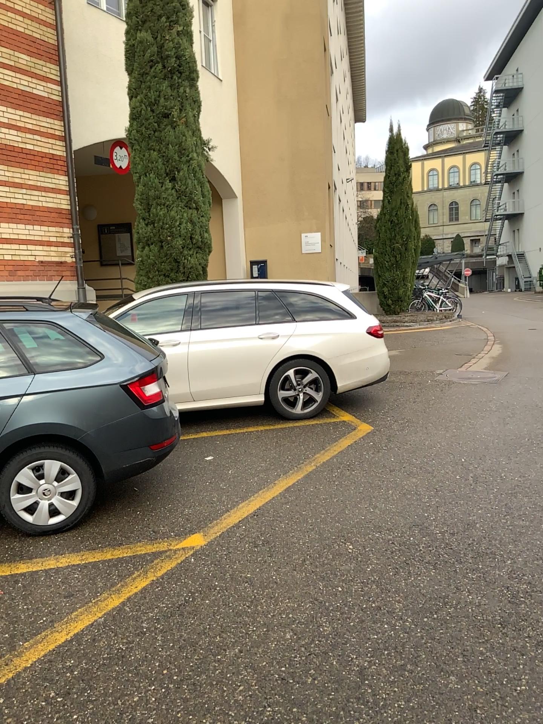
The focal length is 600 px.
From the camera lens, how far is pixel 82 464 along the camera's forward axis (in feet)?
12.5

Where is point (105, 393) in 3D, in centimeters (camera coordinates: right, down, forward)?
(-106, 25, 384)

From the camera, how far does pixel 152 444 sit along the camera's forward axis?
4.11m

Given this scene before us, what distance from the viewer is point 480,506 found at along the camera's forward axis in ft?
13.0

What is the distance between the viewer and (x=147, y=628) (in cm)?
278

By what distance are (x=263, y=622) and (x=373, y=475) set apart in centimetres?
198

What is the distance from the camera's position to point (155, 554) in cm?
348

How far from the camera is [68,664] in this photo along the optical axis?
254cm

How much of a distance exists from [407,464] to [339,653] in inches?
92.9

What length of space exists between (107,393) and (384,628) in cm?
216

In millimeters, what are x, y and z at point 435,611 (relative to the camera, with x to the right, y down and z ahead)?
(772, 1200, 2811)

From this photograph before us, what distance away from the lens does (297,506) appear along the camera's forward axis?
407 cm

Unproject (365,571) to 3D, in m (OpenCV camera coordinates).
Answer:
(0.50, 1.15, 3.19)

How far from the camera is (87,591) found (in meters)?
3.11

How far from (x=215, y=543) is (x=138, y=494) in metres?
1.03

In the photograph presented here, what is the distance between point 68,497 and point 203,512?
0.88 meters

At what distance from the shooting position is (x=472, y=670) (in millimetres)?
2412
